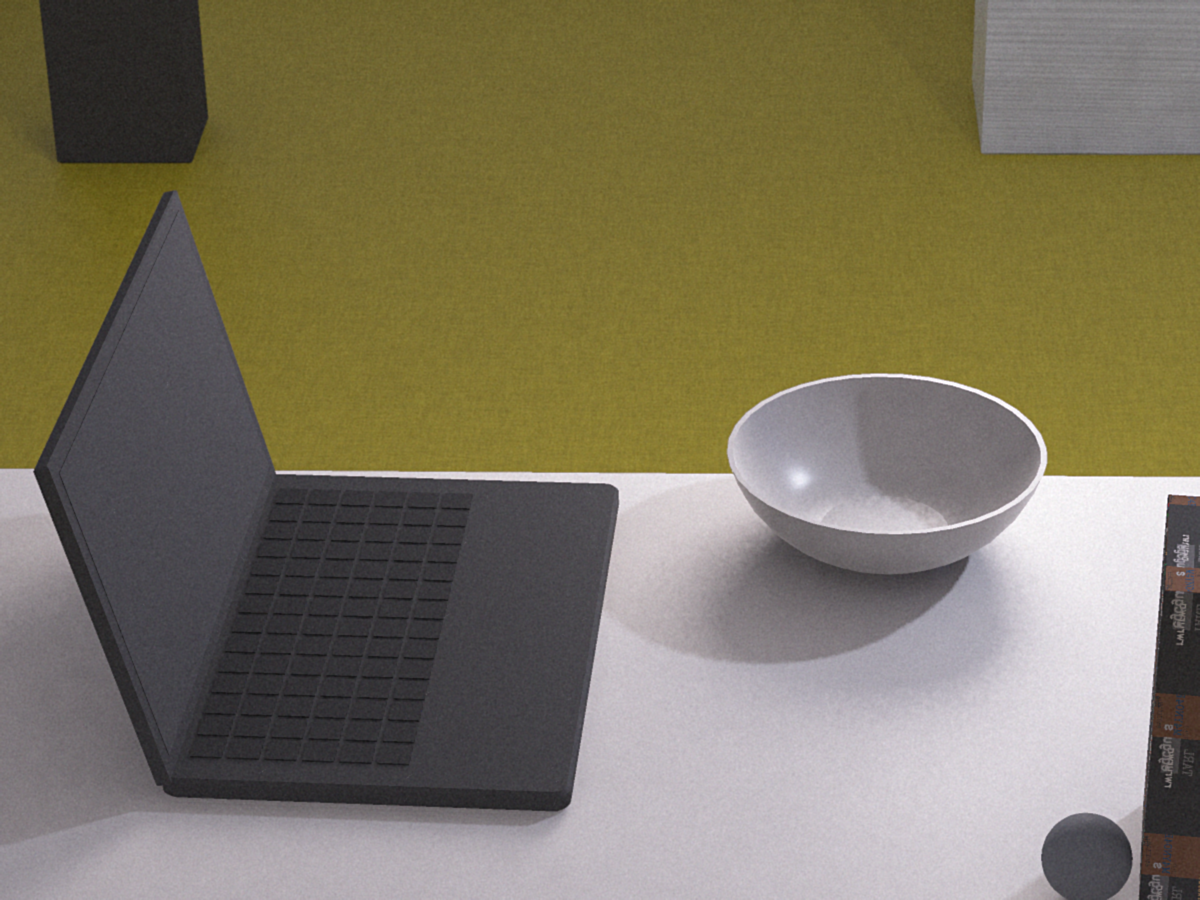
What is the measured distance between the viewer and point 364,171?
381.3cm

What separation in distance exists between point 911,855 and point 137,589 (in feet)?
1.325

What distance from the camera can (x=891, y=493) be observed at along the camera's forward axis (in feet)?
6.138

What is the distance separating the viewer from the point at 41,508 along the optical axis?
1883 mm

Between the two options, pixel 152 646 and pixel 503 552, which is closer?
pixel 152 646

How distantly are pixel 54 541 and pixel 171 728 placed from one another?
244 millimetres

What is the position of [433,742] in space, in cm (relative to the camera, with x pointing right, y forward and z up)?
(-8.4, 165.4, -14.8)

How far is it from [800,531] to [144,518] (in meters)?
0.353

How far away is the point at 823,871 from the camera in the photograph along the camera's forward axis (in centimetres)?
157.5

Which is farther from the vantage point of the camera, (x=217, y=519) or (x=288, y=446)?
(x=288, y=446)

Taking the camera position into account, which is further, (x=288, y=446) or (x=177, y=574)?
(x=288, y=446)

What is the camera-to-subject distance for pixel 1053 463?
3204 mm

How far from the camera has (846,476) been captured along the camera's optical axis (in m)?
1.879

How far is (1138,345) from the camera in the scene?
11.188 feet

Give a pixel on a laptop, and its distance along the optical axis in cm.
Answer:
(312, 583), 178.4 cm

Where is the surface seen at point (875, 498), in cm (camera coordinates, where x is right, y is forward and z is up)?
(15.7, 186.7, -2.8)

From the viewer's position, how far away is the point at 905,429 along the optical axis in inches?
74.28

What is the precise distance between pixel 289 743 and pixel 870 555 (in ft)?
1.085
